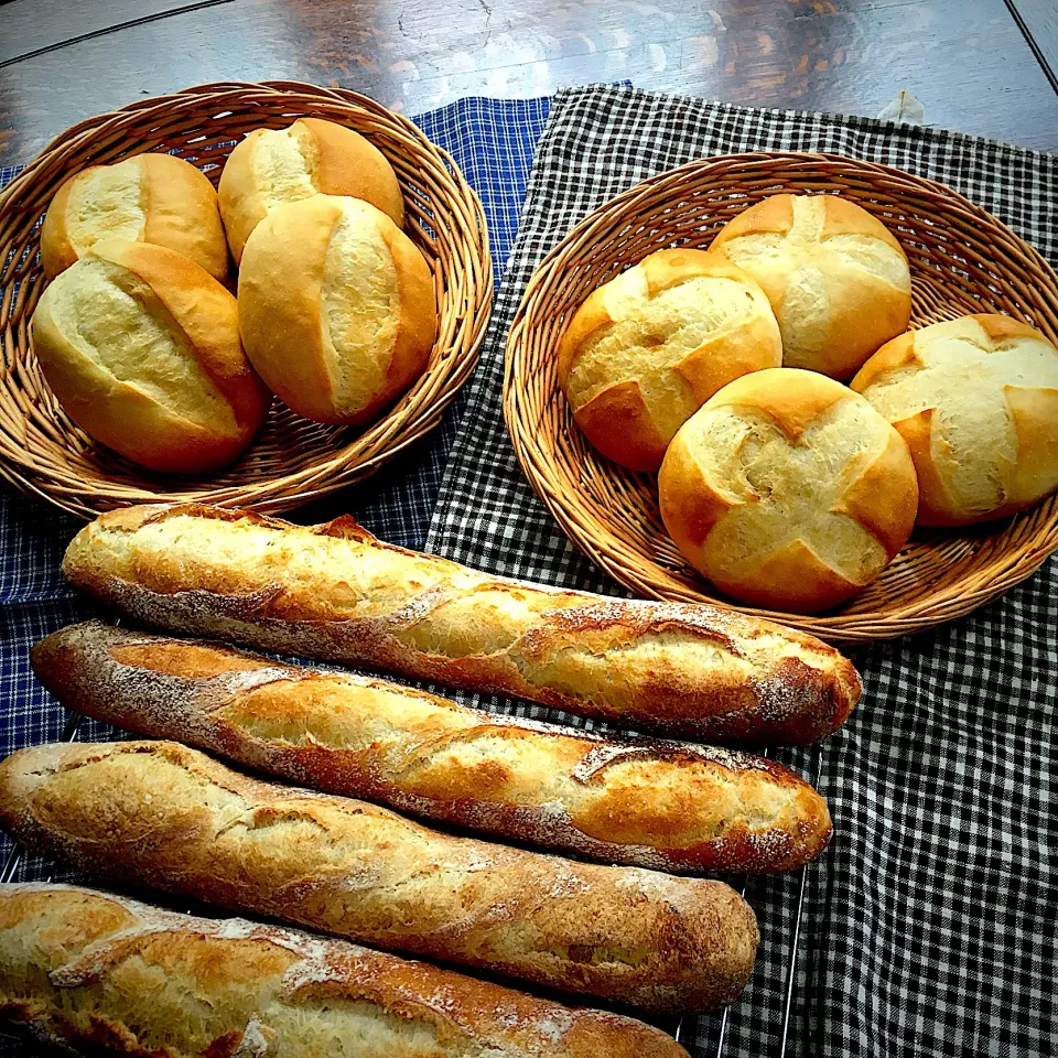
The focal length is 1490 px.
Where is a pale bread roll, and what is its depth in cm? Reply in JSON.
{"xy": [788, 492], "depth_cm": 62.1}
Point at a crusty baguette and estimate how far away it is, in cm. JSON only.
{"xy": [460, 626], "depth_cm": 59.8}
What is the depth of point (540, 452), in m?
0.672
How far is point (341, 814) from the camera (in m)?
0.565
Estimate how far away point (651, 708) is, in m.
0.582
